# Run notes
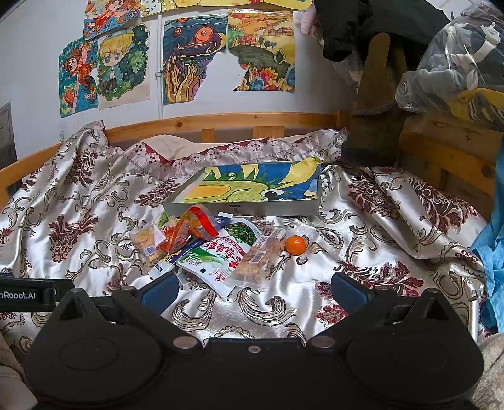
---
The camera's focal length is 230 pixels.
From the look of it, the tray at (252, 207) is 18.7 inches from the camera.
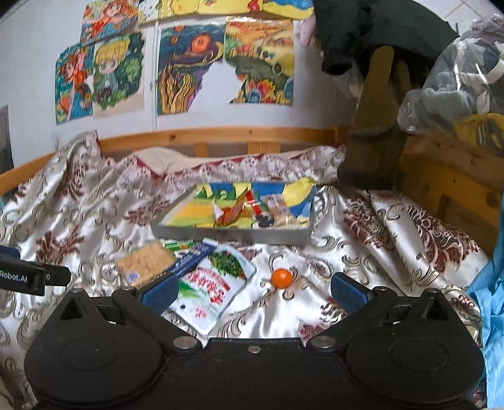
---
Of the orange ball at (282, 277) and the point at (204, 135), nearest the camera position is the orange ball at (282, 277).
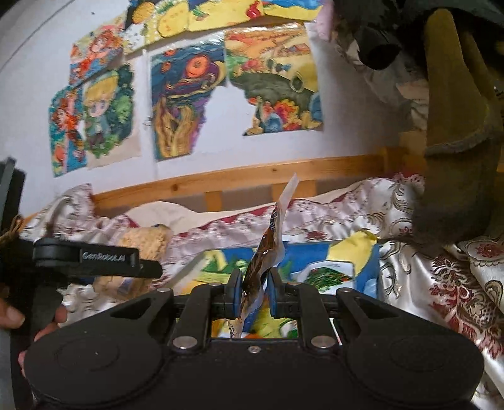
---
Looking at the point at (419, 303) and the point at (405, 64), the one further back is the point at (405, 64).
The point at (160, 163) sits 27.7 inches from the camera.
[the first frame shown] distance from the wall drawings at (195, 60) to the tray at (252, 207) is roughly 27.4 inches
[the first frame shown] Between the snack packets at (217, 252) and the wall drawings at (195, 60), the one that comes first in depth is the snack packets.
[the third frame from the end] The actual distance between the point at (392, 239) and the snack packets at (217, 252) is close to 12.4 inches.
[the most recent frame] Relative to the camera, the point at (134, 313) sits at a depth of 2.8 inches.
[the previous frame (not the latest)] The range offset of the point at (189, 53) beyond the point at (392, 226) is 14.3 inches.
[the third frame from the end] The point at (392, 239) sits 15.2 inches from the camera.
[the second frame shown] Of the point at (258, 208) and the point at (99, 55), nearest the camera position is the point at (258, 208).
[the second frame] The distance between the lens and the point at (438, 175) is 15.1 inches.
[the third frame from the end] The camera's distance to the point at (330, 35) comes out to 17.3 inches.
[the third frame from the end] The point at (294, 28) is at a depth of 27.9 inches.
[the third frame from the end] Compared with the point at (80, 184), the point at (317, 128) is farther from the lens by 11.0 inches.
